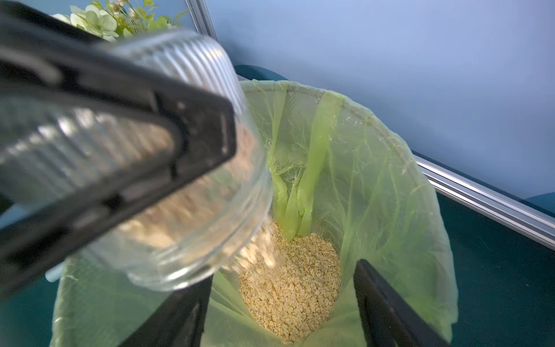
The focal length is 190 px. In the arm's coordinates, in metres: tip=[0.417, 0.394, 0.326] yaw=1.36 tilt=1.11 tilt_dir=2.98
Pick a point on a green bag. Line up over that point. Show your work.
Green bag: pixel (332, 138)
Going straight down, the gripper lands at: (294, 305)
Error right in the image ~ 0.057 m
Error up in the image ~ 0.145 m
Image right, in the arm's axes = (cos(yaw), sin(yaw)) = (cos(1.36), sin(1.36)) = (0.209, 0.978)
Image up, in the arm's axes = (-sin(yaw), cos(yaw)) = (-0.978, 0.209)
Move = error right * image right + error up * image up = 0.057 * (0.209, 0.978) + 0.145 * (-0.978, 0.209) = (-0.130, 0.086) m
Target = tip + move = (0.417, 0.394) + (-0.130, 0.086) = (0.287, 0.480) m
Distance to move = sqrt((-0.130)**2 + 0.086**2) = 0.156 m
Lined up before moving (within 0.02 m)? 0.156 >= 0.02, so no
